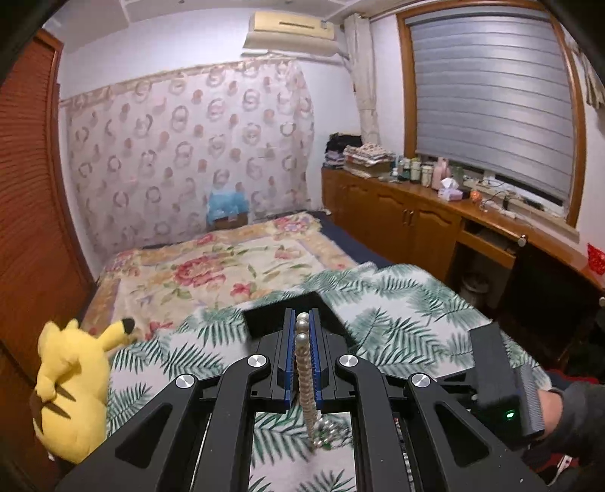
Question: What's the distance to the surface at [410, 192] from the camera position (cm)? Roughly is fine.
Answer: 139cm

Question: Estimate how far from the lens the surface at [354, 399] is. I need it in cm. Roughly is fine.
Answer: 6cm

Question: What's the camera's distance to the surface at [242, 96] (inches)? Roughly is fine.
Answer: 64in

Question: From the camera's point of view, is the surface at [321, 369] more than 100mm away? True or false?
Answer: false

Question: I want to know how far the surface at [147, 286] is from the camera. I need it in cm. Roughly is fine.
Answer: 95cm

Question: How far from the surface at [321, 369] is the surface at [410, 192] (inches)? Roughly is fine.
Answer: 62in

